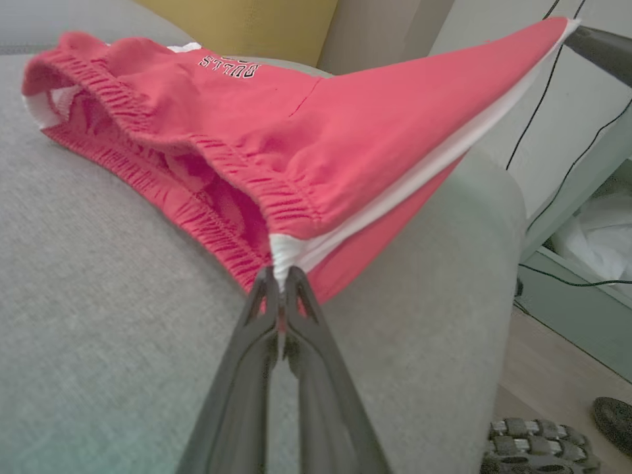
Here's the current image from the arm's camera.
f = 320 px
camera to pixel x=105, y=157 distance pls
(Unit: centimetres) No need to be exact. Looking through the camera, pixel x=105, y=157 is about 16 cm away.
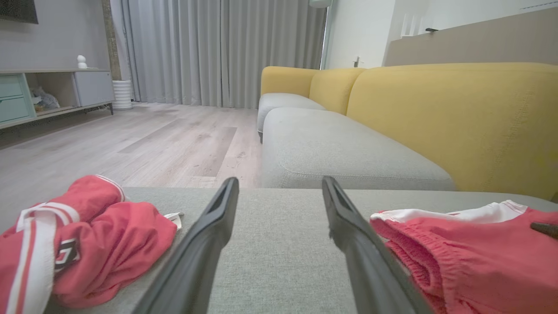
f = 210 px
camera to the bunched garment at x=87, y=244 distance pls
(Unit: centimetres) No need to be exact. Looking through the camera, the bunched garment at x=87, y=244 is about 16 cm away.
